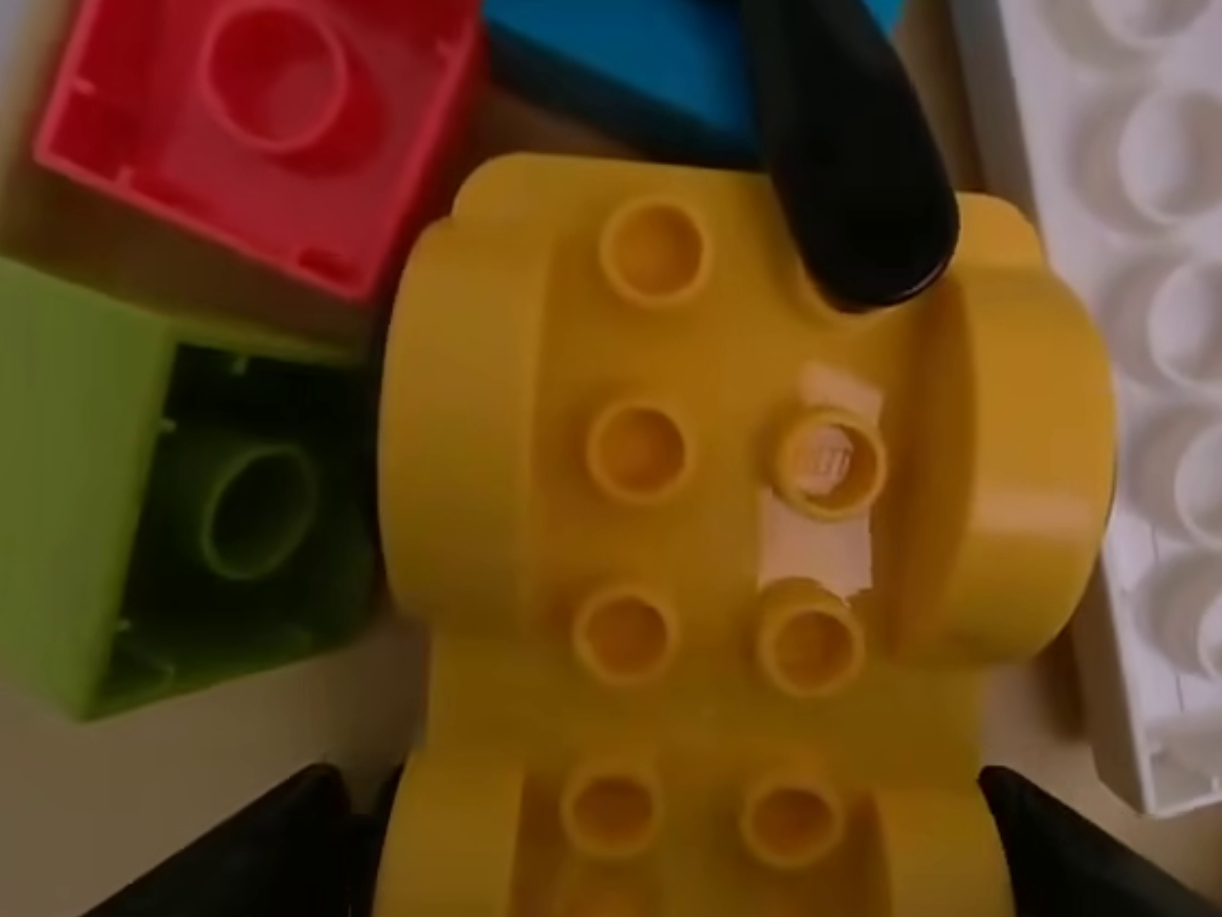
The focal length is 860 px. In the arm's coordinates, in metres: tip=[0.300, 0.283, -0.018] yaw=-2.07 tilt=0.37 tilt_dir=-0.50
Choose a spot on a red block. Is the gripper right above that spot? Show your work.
Red block: at (257, 106)
Going straight down, the gripper lands at: (655, 816)
Gap right in the image ≈ -0.037 m
Gap up in the image ≈ 0.074 m
Image right, in the arm's axes = (cos(yaw), sin(yaw)) = (cos(-2.07), sin(-2.07)) = (-0.479, -0.878)
Image up, in the arm's axes = (-sin(yaw), cos(yaw)) = (0.878, -0.479)
Move = gap right × image right + gap up × image up = -0.037 × (-0.479, -0.878) + 0.074 × (0.878, -0.479) = (0.083, -0.003) m
New position = tip + move = (0.300, 0.283) + (0.083, -0.003) = (0.383, 0.280) m
Length of the move = √(0.083² + (-0.003)²) = 0.083 m
Lined up (within 0.02 m)? 0.083 ≥ 0.02, so no
